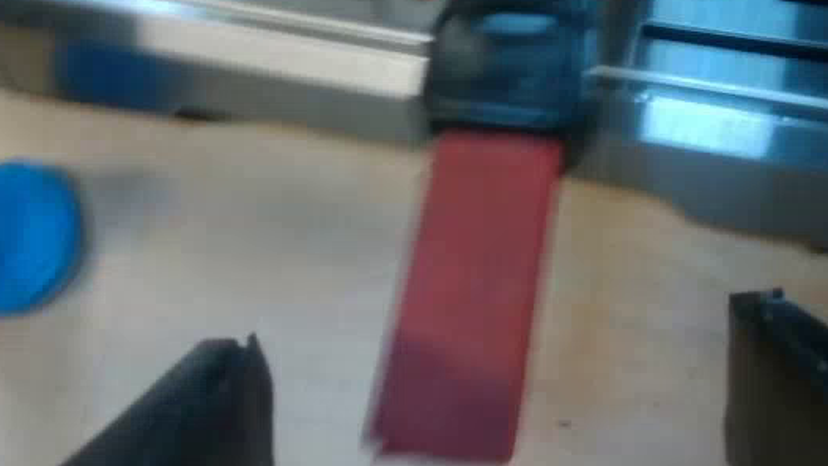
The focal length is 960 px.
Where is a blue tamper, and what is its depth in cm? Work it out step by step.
Pixel: (10, 240)
Edges: (20, 162), (20, 314)
Apparent size = 314 - 162 = 152 px
Physical size: about 4.9 cm
Depth = focal length * physical size / apparent size = 960 * 4.9 / 152 = 30.9 cm
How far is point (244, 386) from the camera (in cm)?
11.3
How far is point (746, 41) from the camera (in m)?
0.249
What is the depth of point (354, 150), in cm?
31.6
